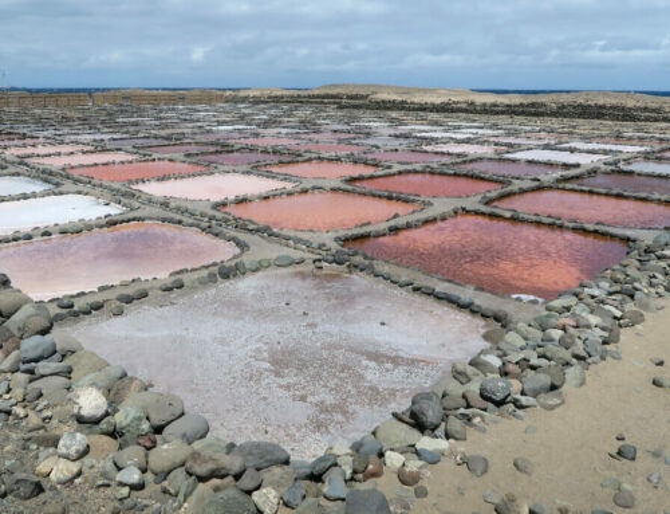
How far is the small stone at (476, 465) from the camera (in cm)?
418.4
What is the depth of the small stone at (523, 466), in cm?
420.3
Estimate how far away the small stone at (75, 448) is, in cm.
418.8
